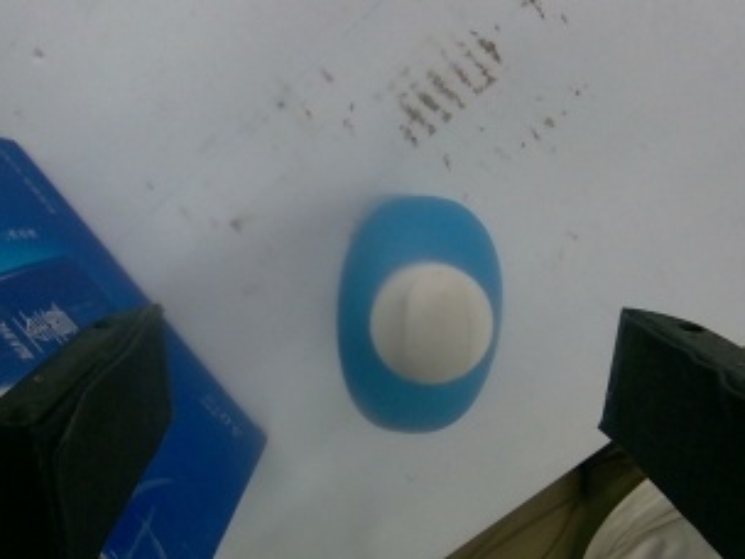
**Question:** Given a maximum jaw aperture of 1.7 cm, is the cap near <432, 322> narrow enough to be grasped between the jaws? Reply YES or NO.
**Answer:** NO

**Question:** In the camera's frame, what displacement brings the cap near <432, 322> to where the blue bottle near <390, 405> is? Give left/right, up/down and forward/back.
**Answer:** left 0.7 cm; down 2.8 cm; forward 3.1 cm

